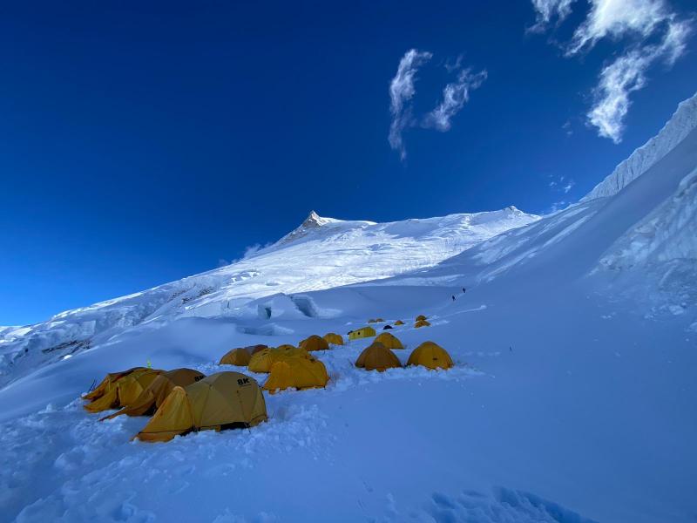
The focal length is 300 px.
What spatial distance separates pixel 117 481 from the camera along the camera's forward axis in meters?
4.80

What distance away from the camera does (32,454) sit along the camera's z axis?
6.03m

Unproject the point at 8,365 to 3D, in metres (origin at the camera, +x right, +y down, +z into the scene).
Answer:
(-49.26, 15.07, 43.97)

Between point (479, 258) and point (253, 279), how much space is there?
40.4 metres

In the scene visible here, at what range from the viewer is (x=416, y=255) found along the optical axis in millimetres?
70250

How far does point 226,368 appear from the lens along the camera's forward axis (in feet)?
51.6

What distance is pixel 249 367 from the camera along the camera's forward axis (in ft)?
48.2

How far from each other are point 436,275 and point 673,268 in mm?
38399

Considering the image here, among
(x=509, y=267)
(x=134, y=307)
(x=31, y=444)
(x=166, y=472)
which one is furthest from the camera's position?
(x=134, y=307)

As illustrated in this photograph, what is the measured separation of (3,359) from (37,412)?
54120mm

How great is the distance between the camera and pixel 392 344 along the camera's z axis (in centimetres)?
1478

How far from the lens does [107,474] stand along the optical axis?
16.5 feet

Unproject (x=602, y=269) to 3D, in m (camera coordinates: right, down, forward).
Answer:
(11.18, 0.36, 13.38)

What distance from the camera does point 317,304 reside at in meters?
34.3

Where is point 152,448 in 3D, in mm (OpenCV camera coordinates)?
(-3874, 3702, 6016)

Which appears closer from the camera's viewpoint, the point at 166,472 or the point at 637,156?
the point at 166,472

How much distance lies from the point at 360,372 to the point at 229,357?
8559 mm

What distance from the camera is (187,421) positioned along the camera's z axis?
6.67 metres

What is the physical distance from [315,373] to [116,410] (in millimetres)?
6315

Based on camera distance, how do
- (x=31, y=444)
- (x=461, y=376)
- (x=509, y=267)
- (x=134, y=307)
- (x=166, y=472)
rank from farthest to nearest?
(x=134, y=307)
(x=509, y=267)
(x=461, y=376)
(x=31, y=444)
(x=166, y=472)

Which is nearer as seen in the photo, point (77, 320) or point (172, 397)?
point (172, 397)

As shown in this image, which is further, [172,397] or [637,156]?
[637,156]

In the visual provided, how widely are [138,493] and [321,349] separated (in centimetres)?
1335
